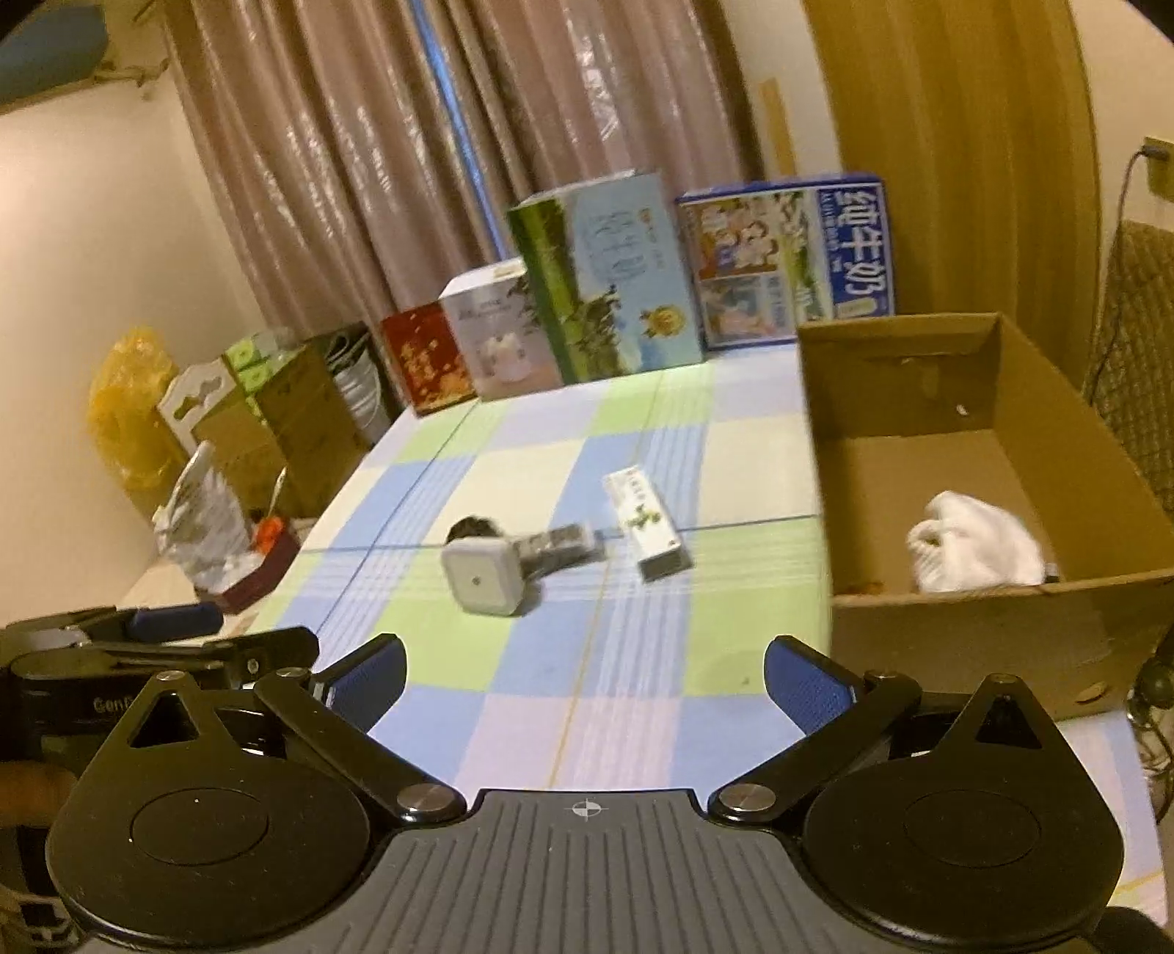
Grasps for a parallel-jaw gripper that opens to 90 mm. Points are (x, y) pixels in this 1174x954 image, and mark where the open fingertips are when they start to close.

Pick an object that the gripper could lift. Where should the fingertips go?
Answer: [[612, 536], [673, 514]]

